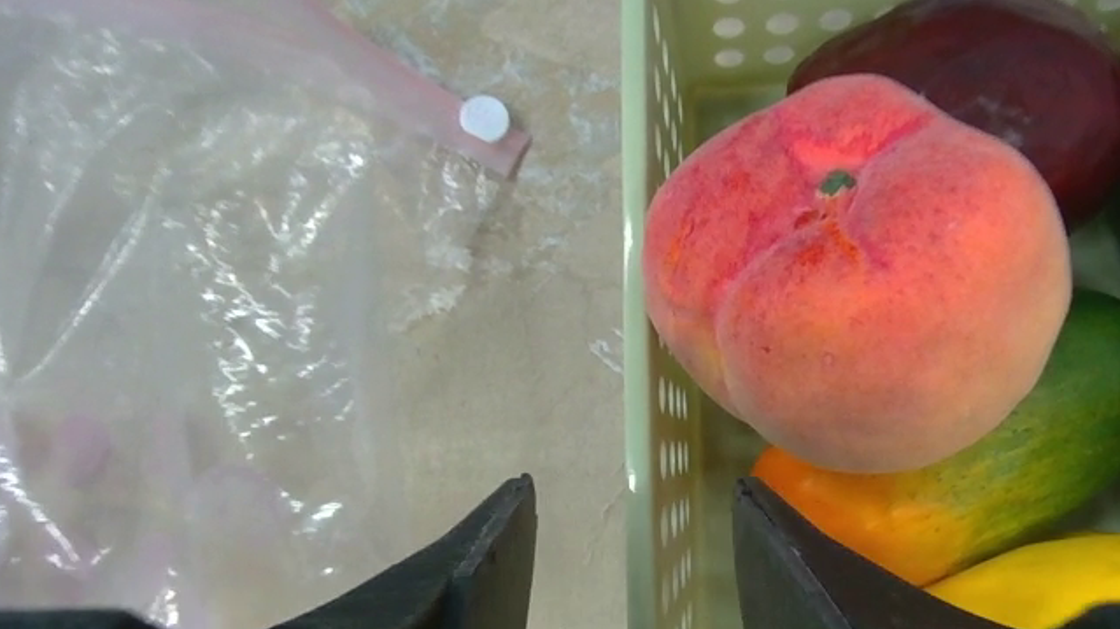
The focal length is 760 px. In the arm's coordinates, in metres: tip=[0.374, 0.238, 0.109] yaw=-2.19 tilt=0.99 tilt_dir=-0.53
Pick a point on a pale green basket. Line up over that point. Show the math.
Pale green basket: at (644, 382)
Where the gripper would land: (639, 509)
Offset right in the image ~ 0.001 m
Offset up in the image ~ 0.026 m
Image right, in the arm's axes = (cos(yaw), sin(yaw)) = (cos(-2.19), sin(-2.19)) = (-0.580, -0.814)
Image up, in the arm's axes = (-sin(yaw), cos(yaw)) = (0.814, -0.580)
Move = offset right * image right + offset up * image up = 0.001 * (-0.580, -0.814) + 0.026 * (0.814, -0.580) = (0.021, -0.016) m
New position = tip + move = (0.374, 0.238) + (0.021, -0.016) = (0.395, 0.222) m
Length of the move = sqrt(0.021**2 + (-0.016)**2) = 0.026 m
Lined up to begin with (within 0.02 m)? 0.026 >= 0.02, so no
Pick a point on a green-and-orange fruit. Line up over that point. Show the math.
Green-and-orange fruit: at (1024, 461)
Where the gripper would land: (639, 509)
Offset right in the image ~ 0.083 m
Offset up in the image ~ 0.010 m
Image right, in the arm's axes = (cos(yaw), sin(yaw)) = (cos(-2.19), sin(-2.19)) = (-0.580, -0.814)
Image up, in the arm's axes = (-sin(yaw), cos(yaw)) = (0.814, -0.580)
Move = offset right * image right + offset up * image up = 0.083 * (-0.580, -0.814) + 0.010 * (0.814, -0.580) = (-0.040, -0.073) m
New position = tip + move = (0.374, 0.238) + (-0.040, -0.073) = (0.334, 0.165) m
Length of the move = sqrt((-0.040)**2 + (-0.073)**2) = 0.083 m
Lined up to begin with (within 0.02 m)? 0.083 >= 0.02, so no
